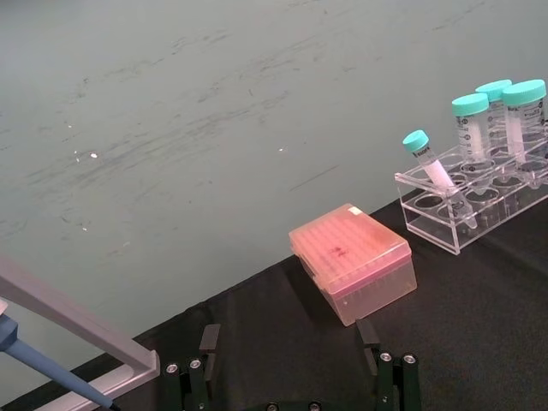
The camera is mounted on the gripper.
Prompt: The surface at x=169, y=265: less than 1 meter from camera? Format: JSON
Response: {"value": true}

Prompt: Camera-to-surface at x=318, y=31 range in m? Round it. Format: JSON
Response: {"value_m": 0.65}

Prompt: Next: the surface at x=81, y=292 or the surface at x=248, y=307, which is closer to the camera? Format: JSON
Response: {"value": "surface at x=248, y=307"}

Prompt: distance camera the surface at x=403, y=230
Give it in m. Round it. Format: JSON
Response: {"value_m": 0.40}

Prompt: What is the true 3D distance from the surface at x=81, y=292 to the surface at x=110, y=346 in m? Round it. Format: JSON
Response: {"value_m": 0.42}

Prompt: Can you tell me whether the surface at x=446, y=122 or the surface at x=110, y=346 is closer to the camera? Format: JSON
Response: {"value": "surface at x=110, y=346"}

